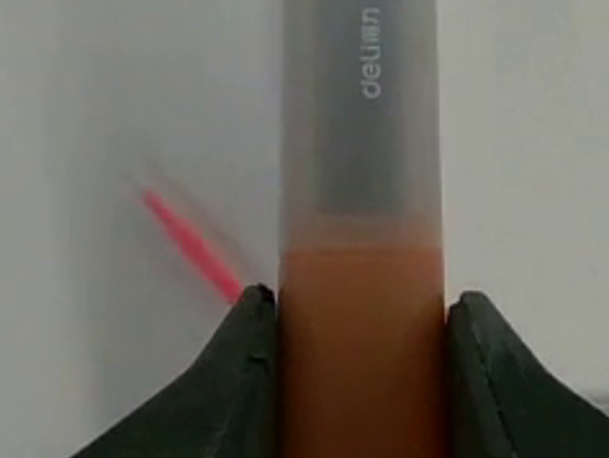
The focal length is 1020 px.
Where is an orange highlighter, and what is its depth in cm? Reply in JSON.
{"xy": [363, 186], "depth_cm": 14.1}
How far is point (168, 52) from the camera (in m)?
0.274
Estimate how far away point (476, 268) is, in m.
0.265
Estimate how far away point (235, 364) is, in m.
0.113
